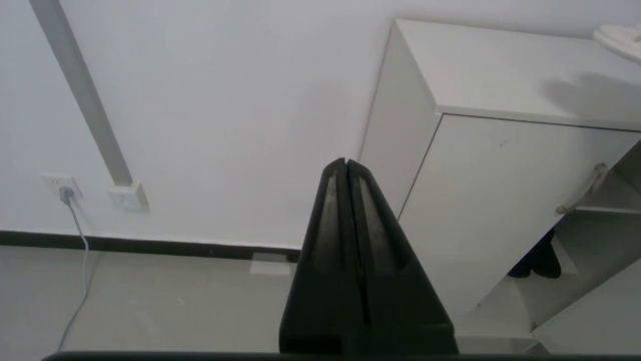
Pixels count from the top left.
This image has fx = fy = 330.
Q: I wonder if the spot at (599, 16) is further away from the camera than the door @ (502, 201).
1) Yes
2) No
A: 1
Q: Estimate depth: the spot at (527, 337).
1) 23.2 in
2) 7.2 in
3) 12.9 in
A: 1
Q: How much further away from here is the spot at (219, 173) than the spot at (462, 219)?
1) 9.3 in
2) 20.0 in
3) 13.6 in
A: 1
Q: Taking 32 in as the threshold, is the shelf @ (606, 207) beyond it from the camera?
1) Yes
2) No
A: 2
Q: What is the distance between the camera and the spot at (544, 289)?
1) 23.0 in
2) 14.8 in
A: 1
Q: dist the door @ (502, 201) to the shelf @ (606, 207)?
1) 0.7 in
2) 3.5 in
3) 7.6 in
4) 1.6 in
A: 3
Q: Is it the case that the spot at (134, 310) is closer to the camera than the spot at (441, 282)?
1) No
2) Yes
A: 1
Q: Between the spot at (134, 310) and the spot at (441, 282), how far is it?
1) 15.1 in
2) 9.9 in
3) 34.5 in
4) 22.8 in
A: 4
